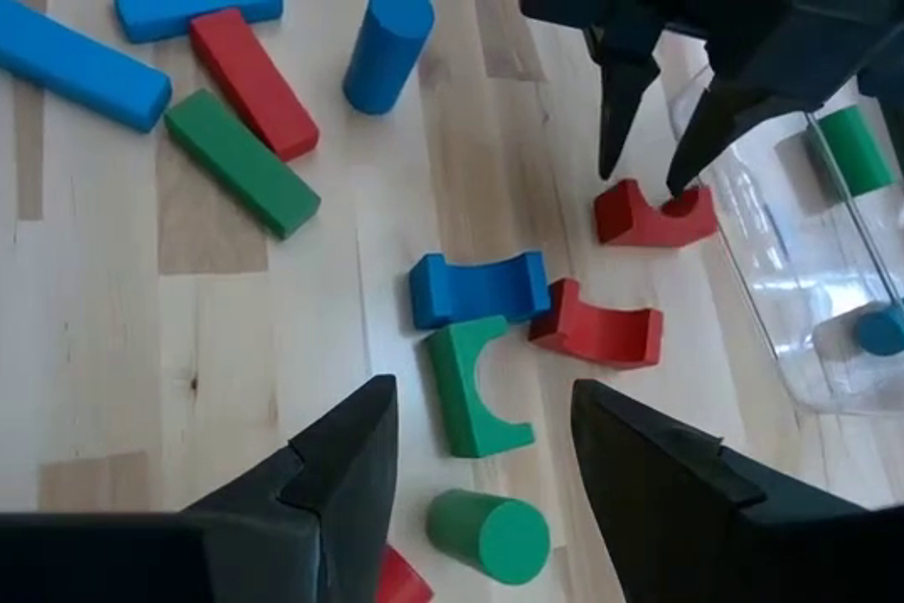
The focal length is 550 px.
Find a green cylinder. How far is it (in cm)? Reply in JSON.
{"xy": [490, 538], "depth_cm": 19.6}
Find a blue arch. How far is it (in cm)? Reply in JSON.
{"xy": [477, 288], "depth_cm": 27.2}
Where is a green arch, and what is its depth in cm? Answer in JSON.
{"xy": [470, 394], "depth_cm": 23.9}
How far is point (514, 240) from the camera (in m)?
0.300
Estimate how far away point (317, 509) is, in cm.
6.0
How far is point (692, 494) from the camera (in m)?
0.063
